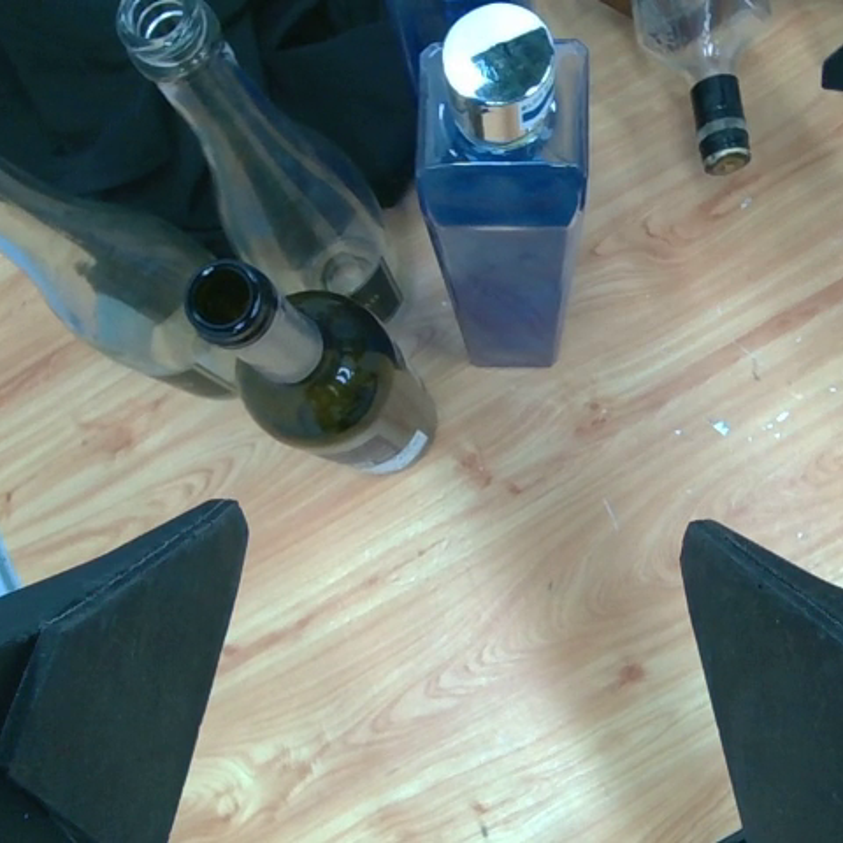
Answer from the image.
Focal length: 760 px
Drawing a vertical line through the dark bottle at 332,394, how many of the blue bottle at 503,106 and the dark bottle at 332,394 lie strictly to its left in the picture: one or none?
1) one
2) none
2)

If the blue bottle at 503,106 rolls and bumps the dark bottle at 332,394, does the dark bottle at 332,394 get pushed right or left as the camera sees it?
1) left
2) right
1)

